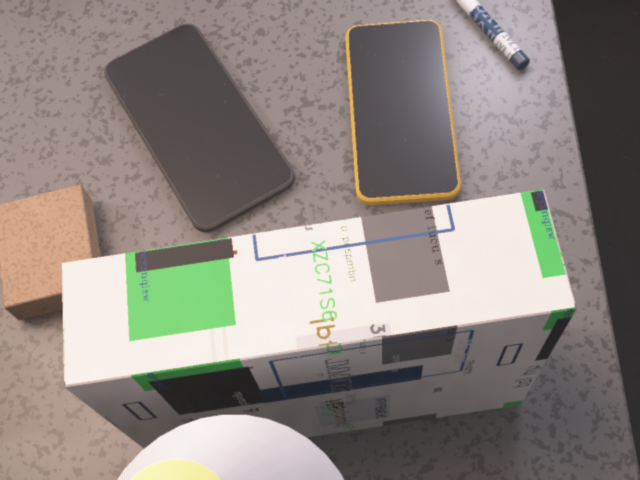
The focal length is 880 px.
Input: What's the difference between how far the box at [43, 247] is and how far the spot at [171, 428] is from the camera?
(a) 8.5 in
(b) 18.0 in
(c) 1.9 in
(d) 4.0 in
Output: d
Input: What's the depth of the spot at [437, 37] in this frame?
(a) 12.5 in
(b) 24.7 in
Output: b
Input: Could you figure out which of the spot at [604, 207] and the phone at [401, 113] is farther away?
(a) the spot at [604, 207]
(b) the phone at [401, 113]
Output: a
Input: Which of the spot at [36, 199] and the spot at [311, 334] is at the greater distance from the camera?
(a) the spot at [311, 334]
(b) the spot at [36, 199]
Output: b
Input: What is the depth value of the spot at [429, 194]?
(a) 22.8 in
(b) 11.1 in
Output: a
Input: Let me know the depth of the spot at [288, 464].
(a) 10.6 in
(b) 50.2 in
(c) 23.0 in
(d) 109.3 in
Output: a
